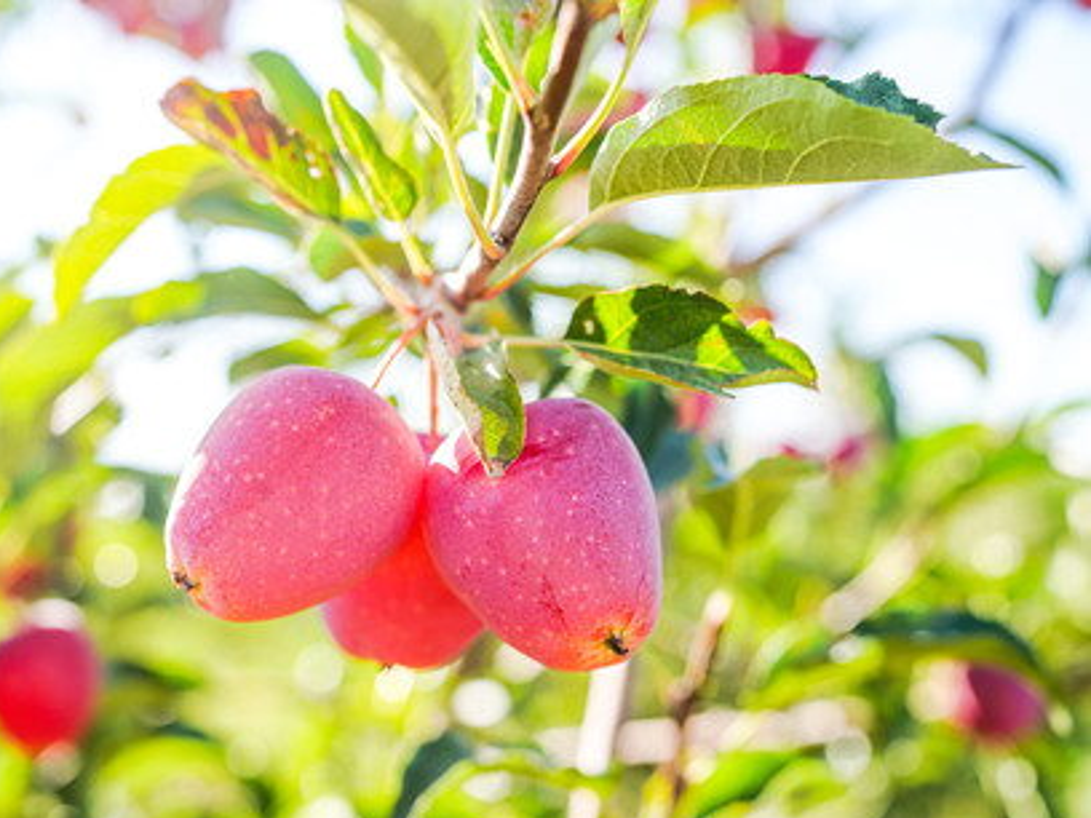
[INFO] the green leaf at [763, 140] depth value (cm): 28.9
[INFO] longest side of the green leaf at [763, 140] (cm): 7.0
